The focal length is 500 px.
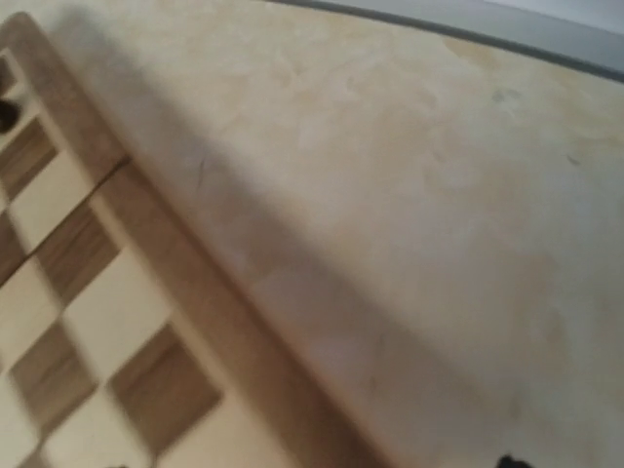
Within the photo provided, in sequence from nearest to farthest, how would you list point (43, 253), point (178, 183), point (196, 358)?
point (196, 358) < point (43, 253) < point (178, 183)

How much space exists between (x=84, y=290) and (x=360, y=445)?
0.330ft

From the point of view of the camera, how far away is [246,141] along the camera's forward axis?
19.3 centimetres

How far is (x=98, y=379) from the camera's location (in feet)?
0.472

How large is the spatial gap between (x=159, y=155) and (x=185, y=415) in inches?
4.37

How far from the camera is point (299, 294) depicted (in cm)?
16.6

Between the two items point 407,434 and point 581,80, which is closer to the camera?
point 407,434

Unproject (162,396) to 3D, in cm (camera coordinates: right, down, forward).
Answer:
(-4.2, 4.7, 13.7)

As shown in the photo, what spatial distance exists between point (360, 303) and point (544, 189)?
2.89 inches

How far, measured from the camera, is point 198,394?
0.443ft

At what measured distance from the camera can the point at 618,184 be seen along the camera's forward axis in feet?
0.500

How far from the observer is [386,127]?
181 mm

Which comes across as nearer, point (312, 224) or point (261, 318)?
point (261, 318)

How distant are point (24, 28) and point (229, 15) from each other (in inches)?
4.34

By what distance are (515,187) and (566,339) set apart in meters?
0.053

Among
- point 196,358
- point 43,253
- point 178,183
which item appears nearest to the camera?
point 196,358

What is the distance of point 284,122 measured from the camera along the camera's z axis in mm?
192

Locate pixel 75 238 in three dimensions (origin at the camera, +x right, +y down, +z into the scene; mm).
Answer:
(-81, 1, 164)

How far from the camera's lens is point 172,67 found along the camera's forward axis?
21.7 cm

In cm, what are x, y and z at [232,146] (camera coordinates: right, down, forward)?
(-2.9, -3.5, 19.4)

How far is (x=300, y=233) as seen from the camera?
17.4 centimetres
